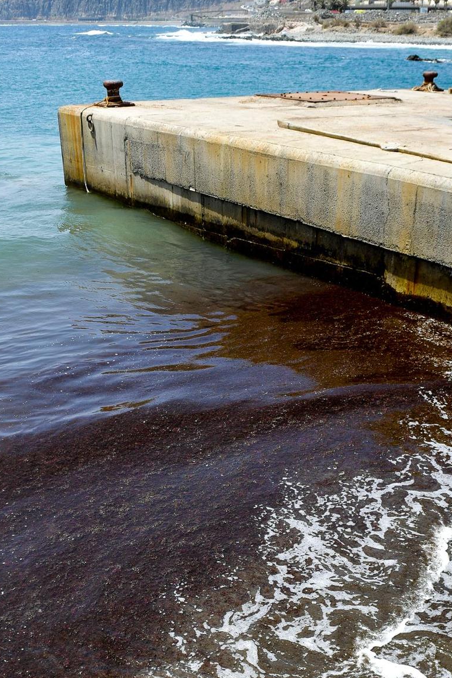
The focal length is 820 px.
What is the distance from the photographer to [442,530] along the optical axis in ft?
13.8

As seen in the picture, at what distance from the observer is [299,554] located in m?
4.03

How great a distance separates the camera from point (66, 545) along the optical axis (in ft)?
13.9

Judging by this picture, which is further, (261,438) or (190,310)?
(190,310)

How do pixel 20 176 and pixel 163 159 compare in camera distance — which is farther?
pixel 20 176

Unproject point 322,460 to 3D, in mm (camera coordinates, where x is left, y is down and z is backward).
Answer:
(-596, 751, -4987)

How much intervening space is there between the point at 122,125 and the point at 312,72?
4618cm

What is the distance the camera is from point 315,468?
490 cm

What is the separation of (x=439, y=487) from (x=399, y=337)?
2.57 metres

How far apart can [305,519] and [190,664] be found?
128cm

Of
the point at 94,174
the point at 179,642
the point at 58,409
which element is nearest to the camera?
the point at 179,642

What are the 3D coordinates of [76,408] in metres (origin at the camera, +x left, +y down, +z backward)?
(1.07, 0.51, -5.94)

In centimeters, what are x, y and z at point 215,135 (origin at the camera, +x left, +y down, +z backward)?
(11, -230, -971)

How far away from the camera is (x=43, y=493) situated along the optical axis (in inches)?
189

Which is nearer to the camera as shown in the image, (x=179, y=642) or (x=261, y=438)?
(x=179, y=642)

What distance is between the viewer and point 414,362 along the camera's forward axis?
256 inches

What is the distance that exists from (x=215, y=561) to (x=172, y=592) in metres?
0.31

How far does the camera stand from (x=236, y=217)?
979 centimetres

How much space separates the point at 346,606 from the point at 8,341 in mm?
4804

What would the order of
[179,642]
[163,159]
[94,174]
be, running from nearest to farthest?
1. [179,642]
2. [163,159]
3. [94,174]

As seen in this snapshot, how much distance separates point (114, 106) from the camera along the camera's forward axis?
12.8m

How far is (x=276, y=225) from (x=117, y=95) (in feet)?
16.9

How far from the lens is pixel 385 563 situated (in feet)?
12.9
